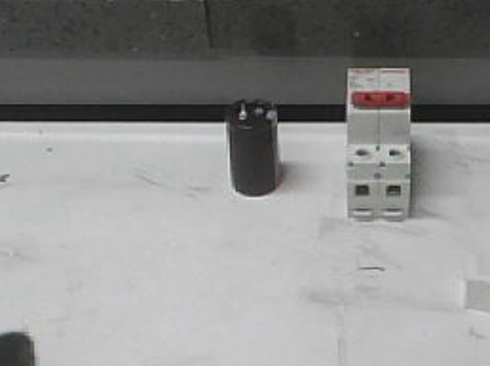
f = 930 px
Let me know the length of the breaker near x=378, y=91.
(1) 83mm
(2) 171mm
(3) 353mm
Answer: 1
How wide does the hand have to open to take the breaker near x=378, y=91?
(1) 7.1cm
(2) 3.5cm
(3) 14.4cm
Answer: 2
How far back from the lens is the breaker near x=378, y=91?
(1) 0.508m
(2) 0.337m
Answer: 1
